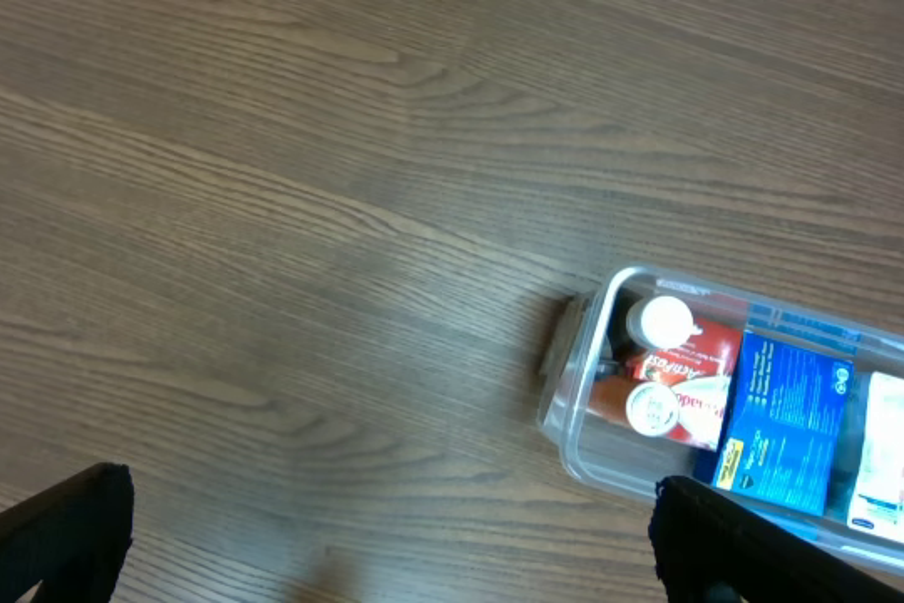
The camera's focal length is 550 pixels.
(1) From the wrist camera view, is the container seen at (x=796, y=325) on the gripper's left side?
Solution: no
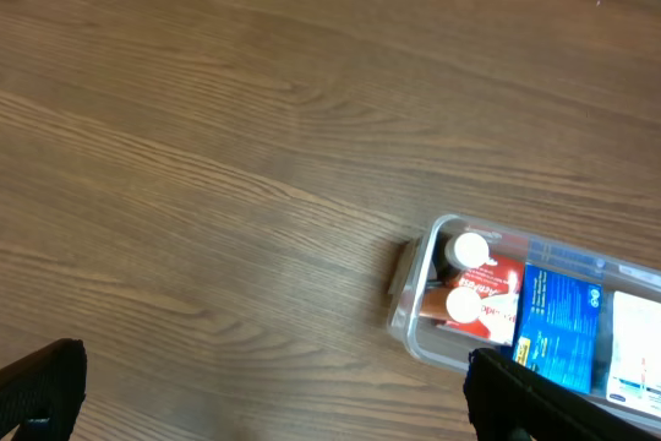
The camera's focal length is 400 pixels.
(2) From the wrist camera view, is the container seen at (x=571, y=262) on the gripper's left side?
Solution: no
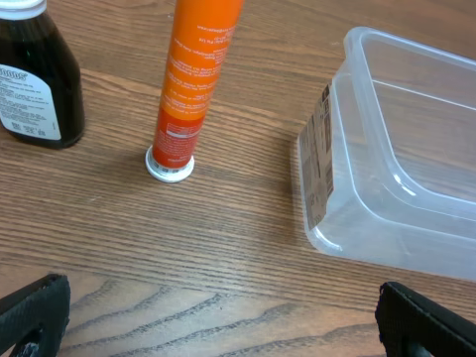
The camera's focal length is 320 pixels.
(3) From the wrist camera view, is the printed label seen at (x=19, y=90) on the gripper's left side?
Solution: yes
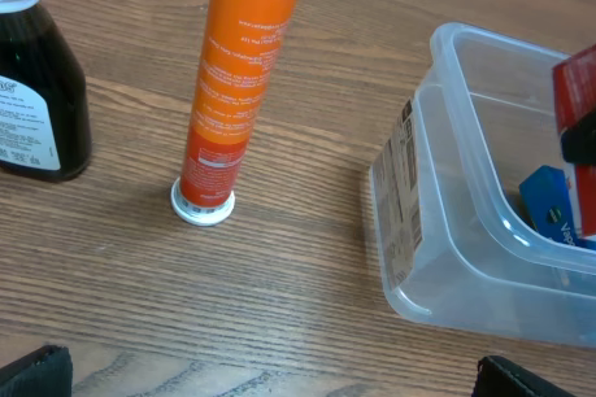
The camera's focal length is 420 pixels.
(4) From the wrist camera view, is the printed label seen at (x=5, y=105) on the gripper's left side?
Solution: yes
